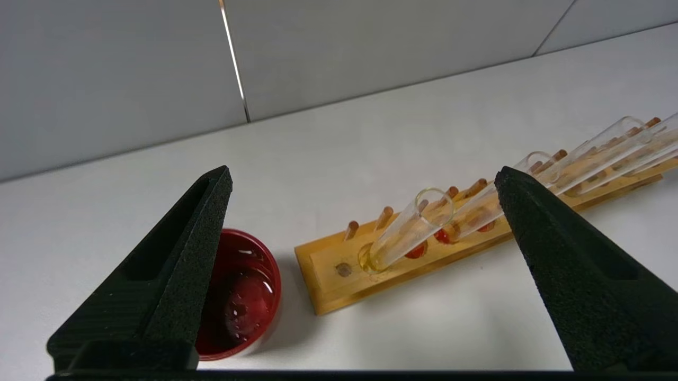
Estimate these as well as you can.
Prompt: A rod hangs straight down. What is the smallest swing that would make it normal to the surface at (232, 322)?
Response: 3°.

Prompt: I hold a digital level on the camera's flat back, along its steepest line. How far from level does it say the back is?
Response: 28°.

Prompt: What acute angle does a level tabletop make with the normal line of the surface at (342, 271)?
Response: 87°.

